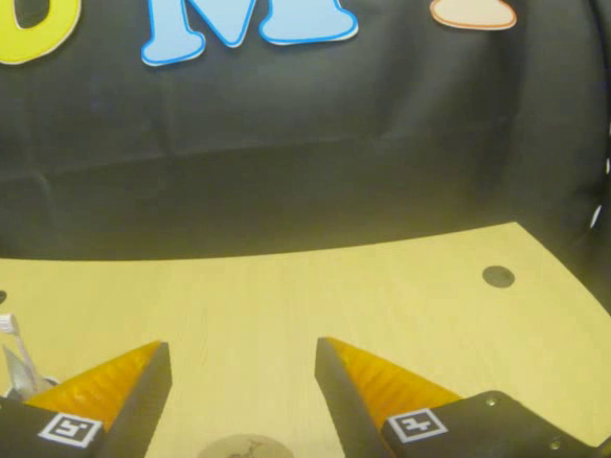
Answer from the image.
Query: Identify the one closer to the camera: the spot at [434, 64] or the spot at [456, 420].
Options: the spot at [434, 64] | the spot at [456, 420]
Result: the spot at [456, 420]
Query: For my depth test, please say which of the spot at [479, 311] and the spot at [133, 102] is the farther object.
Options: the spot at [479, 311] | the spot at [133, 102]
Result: the spot at [133, 102]
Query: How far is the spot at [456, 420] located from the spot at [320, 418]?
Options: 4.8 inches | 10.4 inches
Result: 10.4 inches
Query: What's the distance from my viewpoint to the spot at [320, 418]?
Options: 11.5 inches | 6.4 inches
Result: 11.5 inches
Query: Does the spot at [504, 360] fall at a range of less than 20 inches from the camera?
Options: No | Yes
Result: Yes
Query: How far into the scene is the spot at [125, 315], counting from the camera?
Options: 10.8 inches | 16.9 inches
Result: 16.9 inches
